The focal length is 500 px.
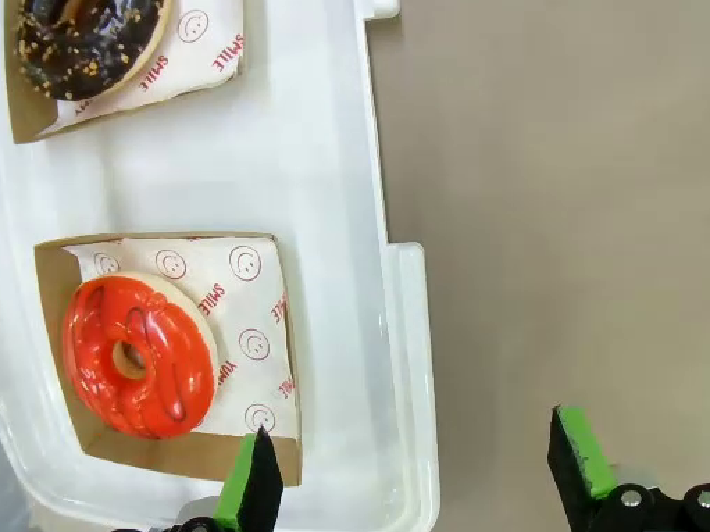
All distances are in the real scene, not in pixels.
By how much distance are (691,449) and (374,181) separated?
0.25 metres

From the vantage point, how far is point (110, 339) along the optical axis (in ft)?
0.77

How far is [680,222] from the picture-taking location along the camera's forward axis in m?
0.22

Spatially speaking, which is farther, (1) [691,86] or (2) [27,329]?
(2) [27,329]

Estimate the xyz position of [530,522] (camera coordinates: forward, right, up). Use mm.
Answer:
(270, 108, -159)

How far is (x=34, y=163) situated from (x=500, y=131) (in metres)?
0.26

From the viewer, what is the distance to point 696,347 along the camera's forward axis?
23.2cm

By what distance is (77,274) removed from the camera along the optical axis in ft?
0.84

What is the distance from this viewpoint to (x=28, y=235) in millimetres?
267

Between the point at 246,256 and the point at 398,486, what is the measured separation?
0.480 feet

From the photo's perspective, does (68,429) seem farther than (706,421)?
Yes

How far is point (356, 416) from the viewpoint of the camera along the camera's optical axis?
0.26 meters

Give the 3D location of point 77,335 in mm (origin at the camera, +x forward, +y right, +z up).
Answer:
(235, -146, -35)

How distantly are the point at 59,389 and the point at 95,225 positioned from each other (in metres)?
0.12

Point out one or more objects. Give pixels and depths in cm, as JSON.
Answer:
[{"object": "bare desk", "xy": [591, 195], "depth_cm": 22.3}, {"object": "donut", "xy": [139, 354], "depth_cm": 24.4}, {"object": "white tray", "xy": [403, 361], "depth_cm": 22.8}]

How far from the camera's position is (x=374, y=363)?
0.813 ft

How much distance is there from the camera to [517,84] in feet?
0.71

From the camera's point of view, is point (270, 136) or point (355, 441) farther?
point (355, 441)
